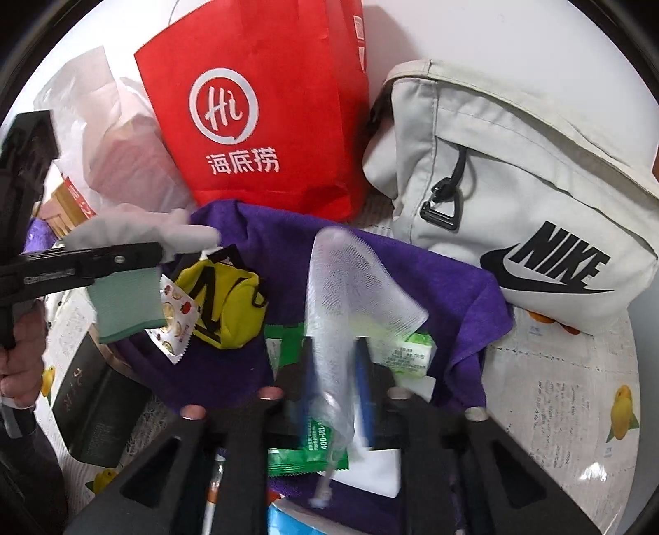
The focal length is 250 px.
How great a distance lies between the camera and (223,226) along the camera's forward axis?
0.278 m

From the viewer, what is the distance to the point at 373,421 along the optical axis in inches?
2.79

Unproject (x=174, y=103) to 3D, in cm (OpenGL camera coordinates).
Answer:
(-17.4, 19.0, -18.1)

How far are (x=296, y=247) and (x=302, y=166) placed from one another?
0.272ft

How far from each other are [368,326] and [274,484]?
0.112 meters

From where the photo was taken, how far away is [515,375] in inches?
6.39

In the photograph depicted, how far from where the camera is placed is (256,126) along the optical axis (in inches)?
7.68

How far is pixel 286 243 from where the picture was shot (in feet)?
0.862

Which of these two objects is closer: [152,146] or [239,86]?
[239,86]

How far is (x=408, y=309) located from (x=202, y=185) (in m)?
0.292

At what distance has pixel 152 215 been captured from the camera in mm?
158

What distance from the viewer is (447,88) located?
123 mm

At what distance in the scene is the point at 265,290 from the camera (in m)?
0.217

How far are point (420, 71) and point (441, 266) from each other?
0.156 meters

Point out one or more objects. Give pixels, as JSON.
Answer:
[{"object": "white mesh sleeve", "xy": [350, 280]}]

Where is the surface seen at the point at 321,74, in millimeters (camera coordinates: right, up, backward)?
(-11, 159, -148)

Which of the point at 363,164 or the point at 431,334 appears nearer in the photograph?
the point at 431,334

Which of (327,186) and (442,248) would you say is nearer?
(442,248)
